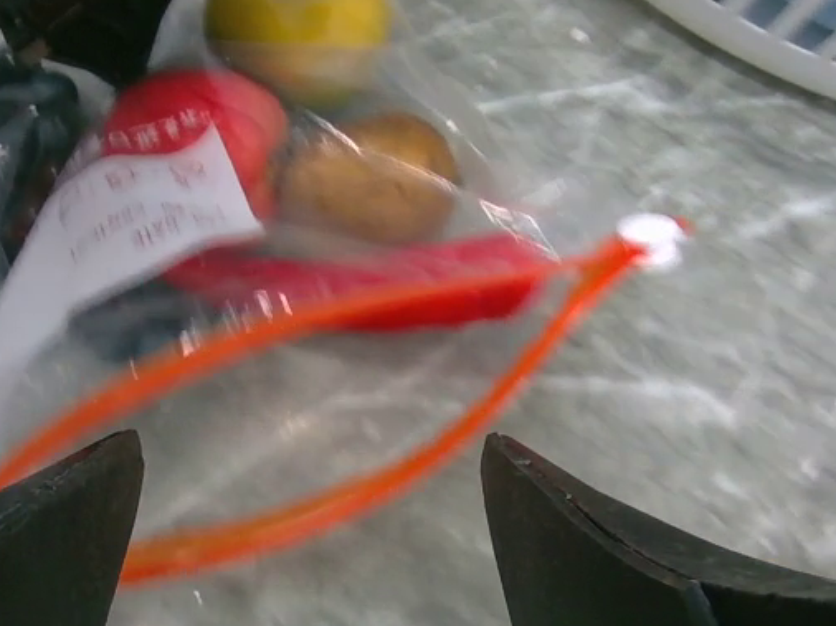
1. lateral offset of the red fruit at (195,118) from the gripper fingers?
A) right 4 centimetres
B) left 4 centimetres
B
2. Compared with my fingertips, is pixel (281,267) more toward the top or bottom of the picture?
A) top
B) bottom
A
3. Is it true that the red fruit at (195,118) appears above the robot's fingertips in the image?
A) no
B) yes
B
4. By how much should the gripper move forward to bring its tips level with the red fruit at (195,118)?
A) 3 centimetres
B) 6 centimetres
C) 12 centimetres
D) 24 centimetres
C
